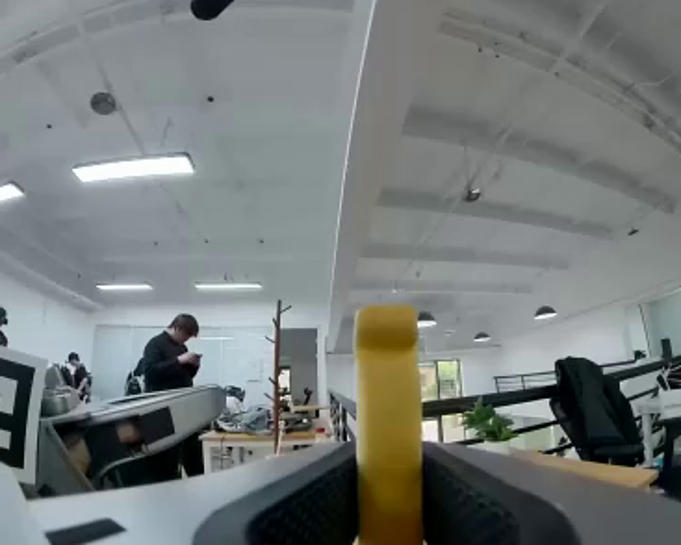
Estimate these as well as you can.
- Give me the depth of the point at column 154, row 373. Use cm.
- 206.3 cm.
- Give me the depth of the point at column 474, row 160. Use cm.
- 329.0 cm.
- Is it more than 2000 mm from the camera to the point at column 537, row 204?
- Yes.
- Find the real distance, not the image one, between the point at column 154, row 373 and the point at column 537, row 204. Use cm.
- 546.8 cm.
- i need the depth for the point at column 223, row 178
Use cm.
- 373.9 cm.
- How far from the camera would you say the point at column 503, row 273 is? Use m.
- 6.152 m.
